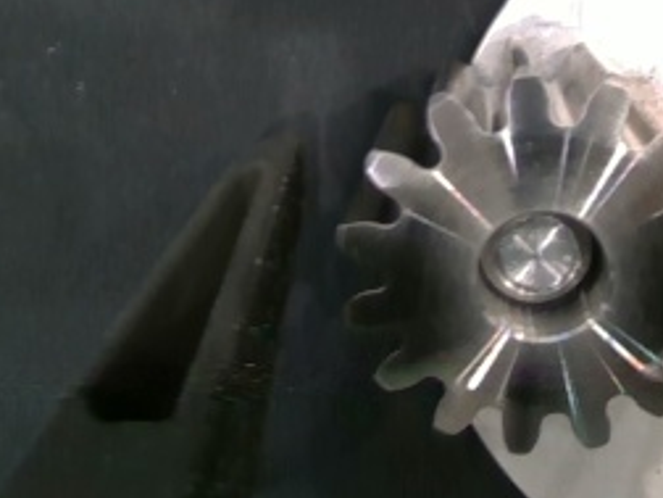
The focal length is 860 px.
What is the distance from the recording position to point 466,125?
0.098 meters

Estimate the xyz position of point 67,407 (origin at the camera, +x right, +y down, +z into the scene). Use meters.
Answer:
(-0.024, 0.015, 0.085)

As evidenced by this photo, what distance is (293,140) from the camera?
12.9 cm

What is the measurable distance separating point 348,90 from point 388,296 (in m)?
0.045

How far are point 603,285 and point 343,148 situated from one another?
0.055 m

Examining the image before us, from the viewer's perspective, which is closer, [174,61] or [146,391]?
[146,391]

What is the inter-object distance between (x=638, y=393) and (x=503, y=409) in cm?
1.7

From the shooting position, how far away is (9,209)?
157 mm

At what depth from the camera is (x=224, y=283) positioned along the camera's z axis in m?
0.099

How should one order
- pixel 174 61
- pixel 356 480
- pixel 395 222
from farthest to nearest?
pixel 356 480 → pixel 174 61 → pixel 395 222

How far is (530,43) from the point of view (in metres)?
0.122

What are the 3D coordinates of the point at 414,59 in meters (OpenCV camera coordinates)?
(0.013, -0.030, 0.134)

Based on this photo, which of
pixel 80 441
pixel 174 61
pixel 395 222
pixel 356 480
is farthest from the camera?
pixel 356 480

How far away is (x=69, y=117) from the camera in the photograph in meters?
0.149

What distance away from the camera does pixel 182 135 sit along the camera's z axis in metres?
0.146

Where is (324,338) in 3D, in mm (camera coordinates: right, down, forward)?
(-1, 16, 154)

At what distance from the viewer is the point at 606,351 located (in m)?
0.102

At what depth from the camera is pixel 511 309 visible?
4.16 inches

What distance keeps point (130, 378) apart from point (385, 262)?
0.104ft

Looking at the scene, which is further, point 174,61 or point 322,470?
point 322,470

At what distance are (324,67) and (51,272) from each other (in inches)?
2.46

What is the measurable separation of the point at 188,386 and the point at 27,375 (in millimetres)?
94
